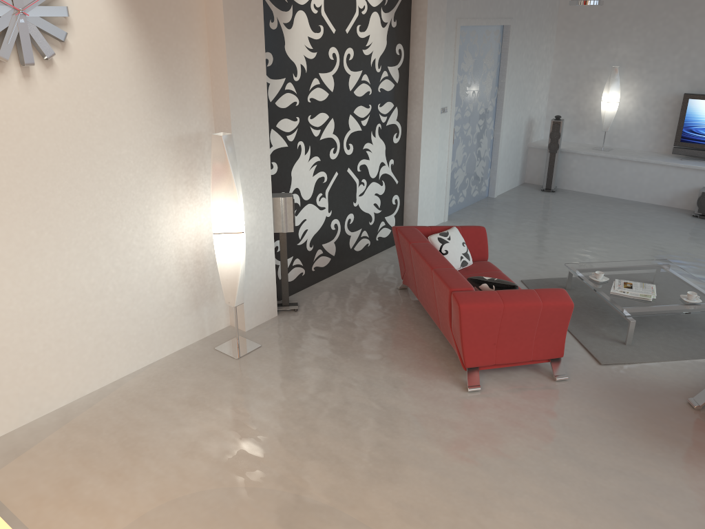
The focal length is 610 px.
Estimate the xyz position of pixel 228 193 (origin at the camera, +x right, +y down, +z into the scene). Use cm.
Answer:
(-92, -53, 451)

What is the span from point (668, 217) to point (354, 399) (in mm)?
6203

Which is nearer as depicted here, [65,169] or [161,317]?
[65,169]

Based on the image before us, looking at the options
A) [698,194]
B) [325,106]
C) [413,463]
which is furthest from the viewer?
[698,194]

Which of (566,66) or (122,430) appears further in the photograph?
(566,66)

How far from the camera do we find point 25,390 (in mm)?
4089

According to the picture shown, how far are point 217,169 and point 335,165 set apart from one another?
1.89m

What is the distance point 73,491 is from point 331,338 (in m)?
2.34

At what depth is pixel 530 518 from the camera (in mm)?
3391

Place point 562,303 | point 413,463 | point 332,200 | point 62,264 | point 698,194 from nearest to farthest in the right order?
point 413,463 → point 62,264 → point 562,303 → point 332,200 → point 698,194

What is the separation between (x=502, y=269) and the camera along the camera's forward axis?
6.72 metres

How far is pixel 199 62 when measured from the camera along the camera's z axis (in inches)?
180

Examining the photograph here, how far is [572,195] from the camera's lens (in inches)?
375

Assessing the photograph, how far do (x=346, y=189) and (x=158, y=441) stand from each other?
10.9 feet

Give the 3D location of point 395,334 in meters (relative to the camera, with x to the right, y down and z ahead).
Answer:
(0.38, 0.61, 5.34)

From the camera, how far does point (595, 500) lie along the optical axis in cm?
352

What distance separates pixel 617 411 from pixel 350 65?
3893mm

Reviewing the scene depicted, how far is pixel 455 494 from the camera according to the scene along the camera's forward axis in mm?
3555

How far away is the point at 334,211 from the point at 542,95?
17.6ft

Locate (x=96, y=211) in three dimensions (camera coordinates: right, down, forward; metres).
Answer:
(-1.76, -0.36, 4.19)

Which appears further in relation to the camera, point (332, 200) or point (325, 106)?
point (332, 200)

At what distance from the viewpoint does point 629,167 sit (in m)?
9.15

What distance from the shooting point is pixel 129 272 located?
4520 millimetres
